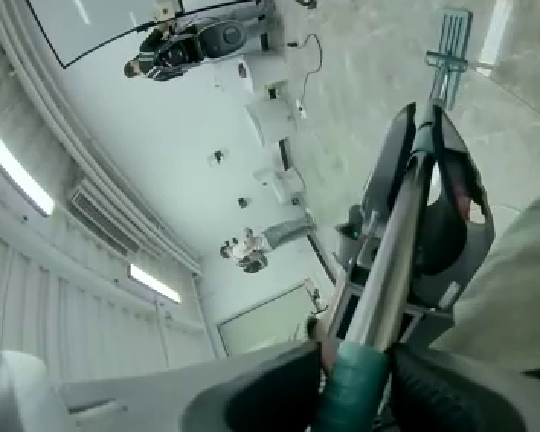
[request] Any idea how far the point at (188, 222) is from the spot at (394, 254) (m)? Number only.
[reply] 4.97
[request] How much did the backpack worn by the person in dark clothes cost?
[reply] Can't tell from the photo.
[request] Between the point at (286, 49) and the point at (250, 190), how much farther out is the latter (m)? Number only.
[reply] 2.40
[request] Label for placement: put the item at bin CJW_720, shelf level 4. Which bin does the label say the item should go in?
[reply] Bin CJW_720.
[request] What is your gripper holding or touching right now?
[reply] The gripper is around a long pole with a metallic middle and teal parts.
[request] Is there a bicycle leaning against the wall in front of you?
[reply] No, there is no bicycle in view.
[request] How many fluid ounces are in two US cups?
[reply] There are 16 US fluid ounces in two US cups.
